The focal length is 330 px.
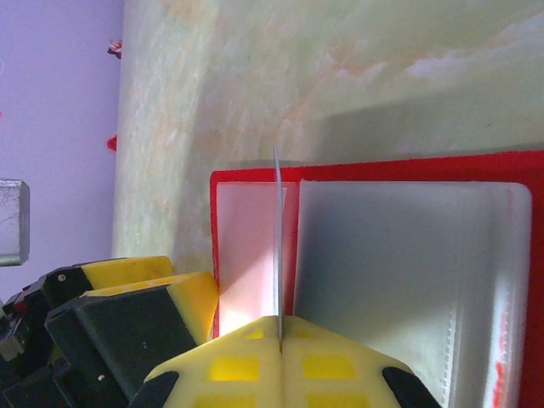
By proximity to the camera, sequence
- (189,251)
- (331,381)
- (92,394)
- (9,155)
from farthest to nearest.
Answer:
(9,155), (189,251), (92,394), (331,381)

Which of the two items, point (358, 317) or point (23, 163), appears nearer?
point (358, 317)

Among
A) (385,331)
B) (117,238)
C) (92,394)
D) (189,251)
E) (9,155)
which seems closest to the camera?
(385,331)

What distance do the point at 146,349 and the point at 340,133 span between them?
0.118m

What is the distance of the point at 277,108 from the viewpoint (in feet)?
0.497

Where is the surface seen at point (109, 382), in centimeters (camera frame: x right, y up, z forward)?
(-6.8, -7.3, 13.4)

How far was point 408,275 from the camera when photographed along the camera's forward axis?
0.090 m

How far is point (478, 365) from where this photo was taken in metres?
0.075

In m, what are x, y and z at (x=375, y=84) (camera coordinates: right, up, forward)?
(0.032, 0.039, 0.106)

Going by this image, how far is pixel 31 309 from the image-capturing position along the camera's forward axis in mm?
183

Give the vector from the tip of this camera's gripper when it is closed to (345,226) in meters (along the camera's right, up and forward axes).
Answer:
(0.022, 0.029, 0.016)

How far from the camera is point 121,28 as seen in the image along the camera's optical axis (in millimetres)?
606

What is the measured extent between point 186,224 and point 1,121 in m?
0.485

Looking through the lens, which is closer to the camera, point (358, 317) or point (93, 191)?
point (358, 317)

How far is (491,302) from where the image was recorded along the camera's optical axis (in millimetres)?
73

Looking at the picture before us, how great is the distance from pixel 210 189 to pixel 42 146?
50.1 cm

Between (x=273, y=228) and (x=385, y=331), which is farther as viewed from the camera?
(x=273, y=228)

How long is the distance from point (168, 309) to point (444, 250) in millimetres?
115

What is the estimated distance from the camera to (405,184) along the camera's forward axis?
9.2 cm

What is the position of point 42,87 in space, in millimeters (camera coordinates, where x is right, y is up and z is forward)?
(-387, 197, 548)

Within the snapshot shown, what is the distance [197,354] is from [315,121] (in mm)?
93

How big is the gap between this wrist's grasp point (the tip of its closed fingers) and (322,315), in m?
0.029

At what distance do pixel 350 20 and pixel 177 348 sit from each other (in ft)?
0.489

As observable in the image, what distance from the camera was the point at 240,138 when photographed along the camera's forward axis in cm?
18.0

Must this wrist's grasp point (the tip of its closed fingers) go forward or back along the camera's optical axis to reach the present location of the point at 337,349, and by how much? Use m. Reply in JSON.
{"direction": "back", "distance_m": 0.021}

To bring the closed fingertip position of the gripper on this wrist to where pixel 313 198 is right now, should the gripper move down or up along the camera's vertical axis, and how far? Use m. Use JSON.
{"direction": "up", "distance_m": 0.039}

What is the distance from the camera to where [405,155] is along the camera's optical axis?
0.096 m
